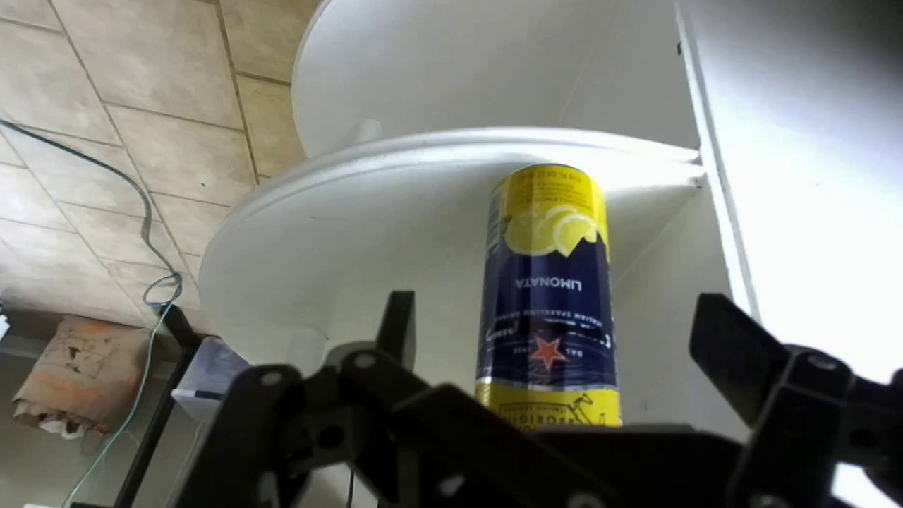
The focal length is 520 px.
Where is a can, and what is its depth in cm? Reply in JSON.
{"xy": [549, 304], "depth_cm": 20.2}
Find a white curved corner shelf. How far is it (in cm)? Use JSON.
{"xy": [317, 233], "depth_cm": 32.1}
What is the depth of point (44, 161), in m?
1.369
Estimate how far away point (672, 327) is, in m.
0.256
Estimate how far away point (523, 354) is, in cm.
19.4
